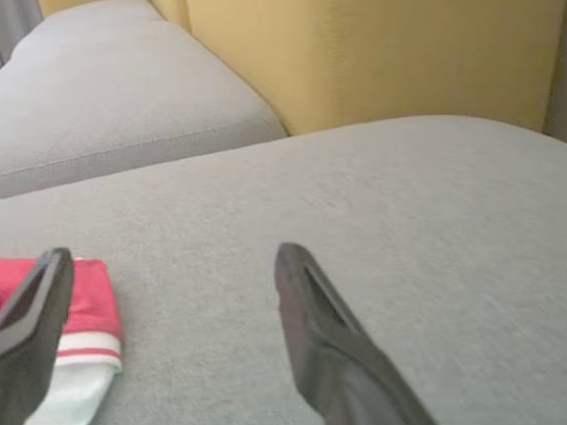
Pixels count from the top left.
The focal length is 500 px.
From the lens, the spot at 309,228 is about 13.3 in away.
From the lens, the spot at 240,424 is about 8.3 in away.
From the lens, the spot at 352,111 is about 26.1 in away.
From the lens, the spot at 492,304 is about 10.9 in away.
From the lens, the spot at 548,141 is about 18.9 in away.
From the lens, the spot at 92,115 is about 27.2 in away.
